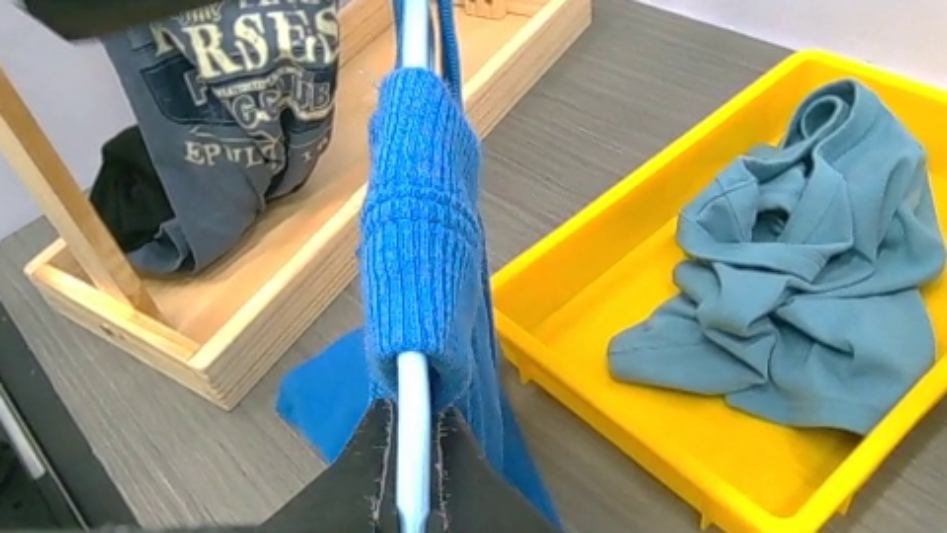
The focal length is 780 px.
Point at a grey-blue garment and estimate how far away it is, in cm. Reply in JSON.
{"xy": [796, 318], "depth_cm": 46.9}
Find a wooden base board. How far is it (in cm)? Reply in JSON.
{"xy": [247, 318], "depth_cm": 56.0}
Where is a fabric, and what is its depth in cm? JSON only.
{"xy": [423, 249], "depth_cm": 10.8}
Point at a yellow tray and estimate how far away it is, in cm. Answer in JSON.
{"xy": [760, 480], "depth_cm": 45.2}
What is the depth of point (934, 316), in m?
0.501
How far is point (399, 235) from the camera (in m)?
0.108
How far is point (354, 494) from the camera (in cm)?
9.5
